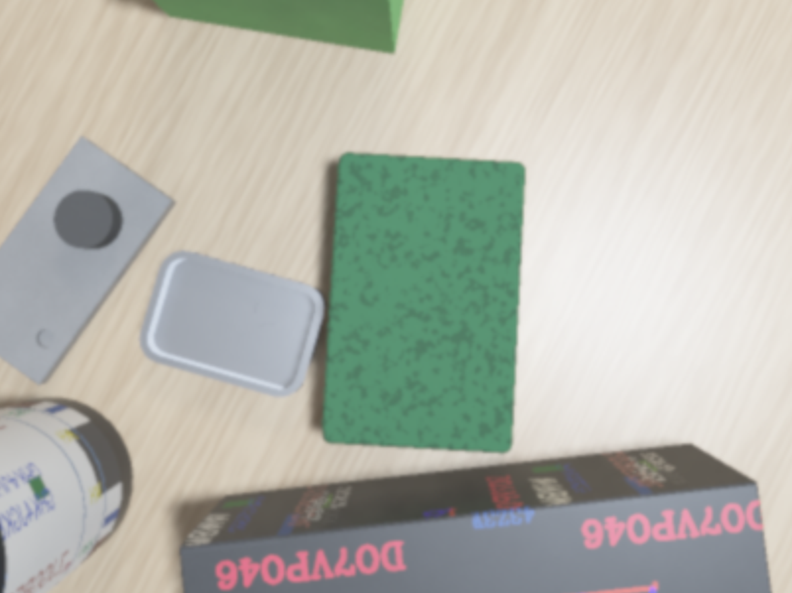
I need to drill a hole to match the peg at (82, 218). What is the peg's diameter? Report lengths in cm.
2.3
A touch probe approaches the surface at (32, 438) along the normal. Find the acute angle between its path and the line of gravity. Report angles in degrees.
90
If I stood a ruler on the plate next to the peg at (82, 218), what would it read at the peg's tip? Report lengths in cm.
1.2
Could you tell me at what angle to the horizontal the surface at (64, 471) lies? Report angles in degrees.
90
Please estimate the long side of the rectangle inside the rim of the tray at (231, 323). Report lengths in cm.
6.1
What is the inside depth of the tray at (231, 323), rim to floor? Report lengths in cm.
0.8
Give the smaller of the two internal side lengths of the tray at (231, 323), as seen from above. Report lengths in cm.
3.9
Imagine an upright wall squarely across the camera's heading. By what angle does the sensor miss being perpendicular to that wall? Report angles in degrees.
2
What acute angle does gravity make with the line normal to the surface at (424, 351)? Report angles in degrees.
0
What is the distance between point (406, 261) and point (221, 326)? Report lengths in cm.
8.5
